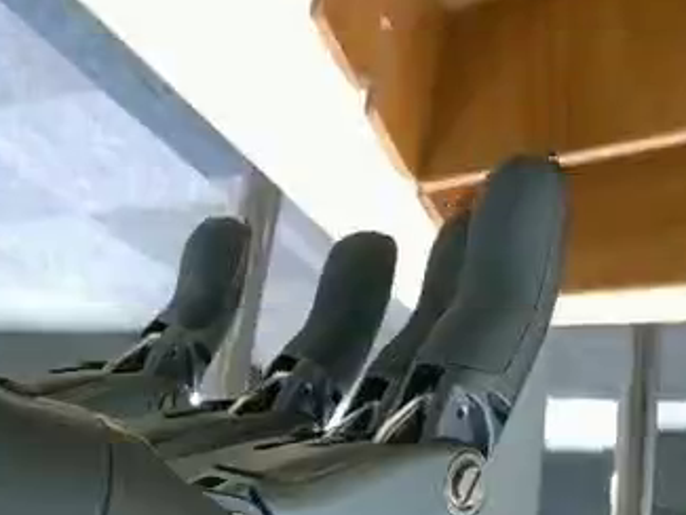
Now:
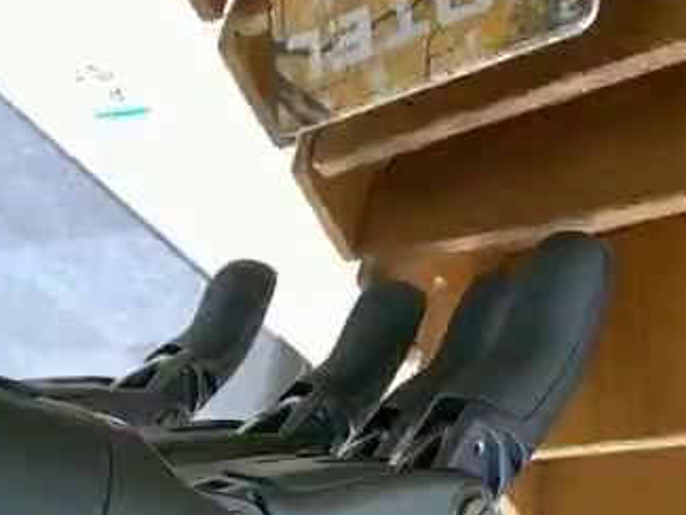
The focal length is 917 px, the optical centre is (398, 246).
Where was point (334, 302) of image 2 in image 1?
[292, 111]
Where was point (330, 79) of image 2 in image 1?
out of view
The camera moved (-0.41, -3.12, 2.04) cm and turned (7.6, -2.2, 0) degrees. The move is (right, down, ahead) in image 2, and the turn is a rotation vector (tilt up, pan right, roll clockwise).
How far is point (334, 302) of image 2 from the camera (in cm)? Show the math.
Same point in image 1: (292, 111)
Lens distortion: small
With the camera's turn undone = (292, 111) rotated by (-7.6, 2.2, 0) degrees = (329, 234)
Shift in y = 234 - 302 = -68 px
Pixels from centre = 234 - 246 = -12 px
Depth = (focal length * move down - pixels from centre * move ahead) / shift = (917 * (-3.12) - (-12) * 2.04) / (-68) = (-2861.04 - (-24.48)) / (-68) = -2836.56 / (-68) = 41.7 cm
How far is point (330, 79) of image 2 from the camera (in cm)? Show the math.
Same point in image 1: out of view, so can't triangulate
Depth: about 14.0 cm
